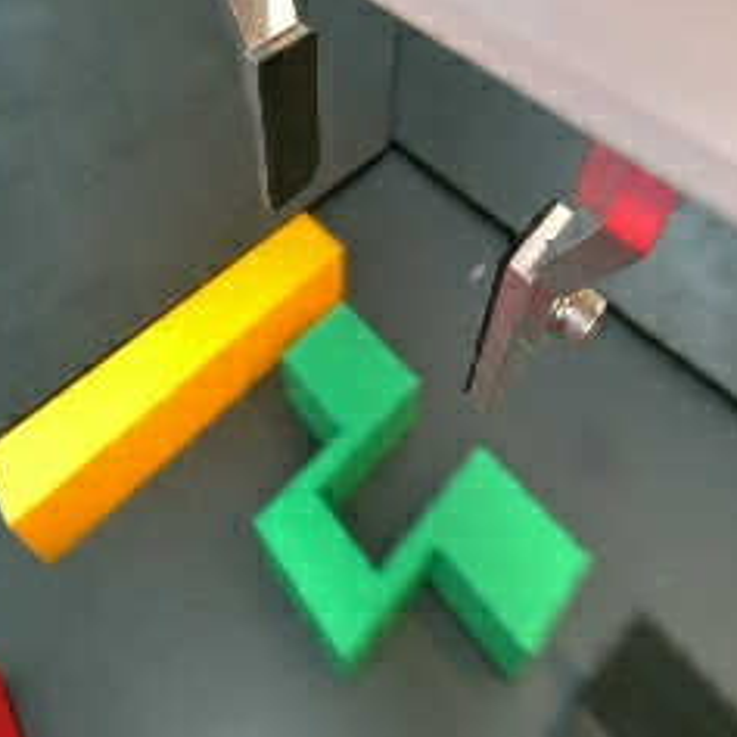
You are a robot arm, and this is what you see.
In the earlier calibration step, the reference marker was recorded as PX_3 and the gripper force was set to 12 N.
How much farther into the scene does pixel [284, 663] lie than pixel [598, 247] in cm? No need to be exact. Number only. 12
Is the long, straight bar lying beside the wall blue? No, it is yellow-orange.
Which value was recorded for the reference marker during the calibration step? PX_3
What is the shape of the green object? An angular, stepped zigzag.
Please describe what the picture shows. Two gripper fingers extend over a dark grey, walled surface on which a long yellow-orange bar and a green zigzag-shaped block are lying.
